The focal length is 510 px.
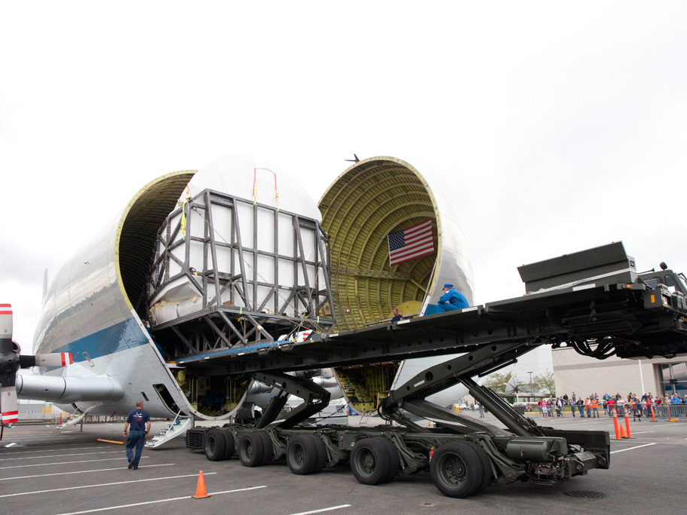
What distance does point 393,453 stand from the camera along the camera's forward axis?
843 centimetres

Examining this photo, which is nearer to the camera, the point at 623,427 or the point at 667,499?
the point at 667,499

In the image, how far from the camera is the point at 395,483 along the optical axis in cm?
851

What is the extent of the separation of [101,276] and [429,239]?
10.4m

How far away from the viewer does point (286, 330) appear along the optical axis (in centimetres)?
1635

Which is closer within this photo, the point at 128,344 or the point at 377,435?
the point at 377,435

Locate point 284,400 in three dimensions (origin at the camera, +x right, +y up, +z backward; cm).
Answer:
(-141, -341, -1231)

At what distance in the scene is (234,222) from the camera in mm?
15436

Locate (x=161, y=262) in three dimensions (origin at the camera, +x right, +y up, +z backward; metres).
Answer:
(-5.78, -0.14, -16.29)

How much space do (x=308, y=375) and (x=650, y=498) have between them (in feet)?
37.3

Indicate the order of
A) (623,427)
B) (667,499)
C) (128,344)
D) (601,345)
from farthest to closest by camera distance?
(623,427), (128,344), (601,345), (667,499)

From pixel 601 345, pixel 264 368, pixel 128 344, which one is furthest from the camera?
pixel 128 344

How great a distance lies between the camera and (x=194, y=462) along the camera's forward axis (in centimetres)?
1185

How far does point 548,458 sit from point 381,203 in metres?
11.7

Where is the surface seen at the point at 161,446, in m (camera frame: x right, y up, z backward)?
(-5.54, -5.74, -15.54)

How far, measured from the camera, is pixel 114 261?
15.4 meters

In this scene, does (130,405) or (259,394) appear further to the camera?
(259,394)

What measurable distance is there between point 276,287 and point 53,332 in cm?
1000

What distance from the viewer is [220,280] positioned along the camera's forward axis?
48.6 feet

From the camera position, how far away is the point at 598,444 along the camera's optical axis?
798 centimetres

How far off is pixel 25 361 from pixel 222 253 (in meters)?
5.82

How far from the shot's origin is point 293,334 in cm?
1344

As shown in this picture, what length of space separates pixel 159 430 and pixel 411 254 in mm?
16630
